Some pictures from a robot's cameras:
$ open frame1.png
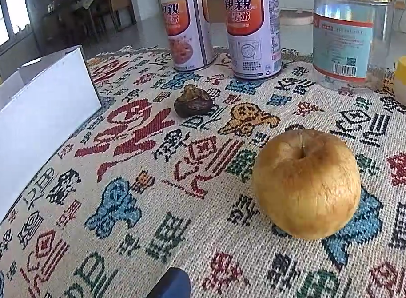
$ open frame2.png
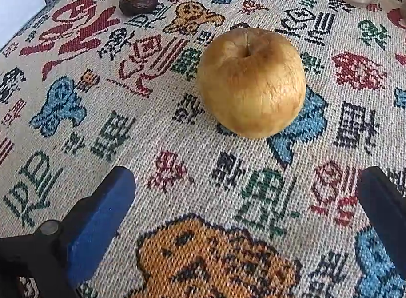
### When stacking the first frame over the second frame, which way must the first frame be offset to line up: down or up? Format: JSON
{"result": "up"}

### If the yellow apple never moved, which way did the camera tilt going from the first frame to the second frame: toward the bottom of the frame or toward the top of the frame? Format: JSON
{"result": "toward the bottom of the frame"}

